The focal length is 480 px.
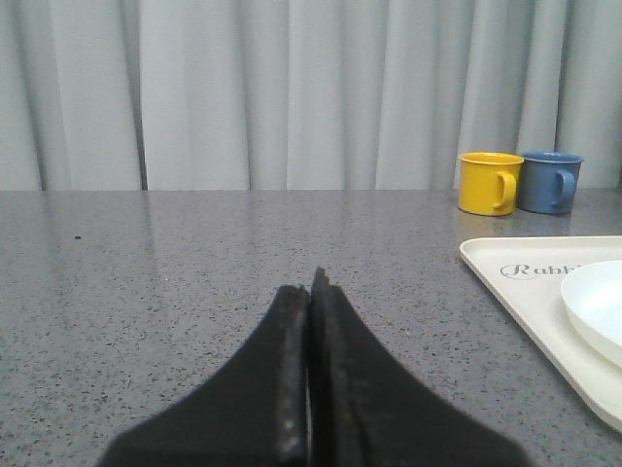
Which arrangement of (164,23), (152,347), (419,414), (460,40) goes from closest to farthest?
(419,414) → (152,347) → (164,23) → (460,40)

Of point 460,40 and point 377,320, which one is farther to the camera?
point 460,40

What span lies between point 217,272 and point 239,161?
307 mm

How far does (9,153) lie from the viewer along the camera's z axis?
2.244 ft

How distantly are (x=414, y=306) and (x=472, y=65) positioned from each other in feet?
1.448

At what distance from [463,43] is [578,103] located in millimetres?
194

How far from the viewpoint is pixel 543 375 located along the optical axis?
0.923 feet

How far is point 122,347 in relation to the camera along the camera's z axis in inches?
12.19

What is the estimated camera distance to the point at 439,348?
307 mm

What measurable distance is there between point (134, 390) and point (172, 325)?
0.232 feet

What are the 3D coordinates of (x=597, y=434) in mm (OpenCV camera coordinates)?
(140, 109, 235)

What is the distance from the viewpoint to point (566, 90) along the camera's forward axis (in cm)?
70.8

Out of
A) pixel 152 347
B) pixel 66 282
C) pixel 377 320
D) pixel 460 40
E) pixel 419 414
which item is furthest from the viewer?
pixel 460 40

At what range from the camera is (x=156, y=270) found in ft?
1.405

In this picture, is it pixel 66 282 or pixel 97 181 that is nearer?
pixel 66 282

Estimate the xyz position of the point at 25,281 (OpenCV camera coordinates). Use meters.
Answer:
(-0.243, 0.059, 0.409)

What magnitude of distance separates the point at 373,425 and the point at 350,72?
0.655 meters

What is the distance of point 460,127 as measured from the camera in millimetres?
708

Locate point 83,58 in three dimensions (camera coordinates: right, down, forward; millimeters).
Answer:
(-308, -206, 646)

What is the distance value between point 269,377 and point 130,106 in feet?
2.209

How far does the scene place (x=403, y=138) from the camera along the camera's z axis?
0.699 meters

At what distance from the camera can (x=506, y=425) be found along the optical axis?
0.793ft

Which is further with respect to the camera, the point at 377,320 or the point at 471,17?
the point at 471,17
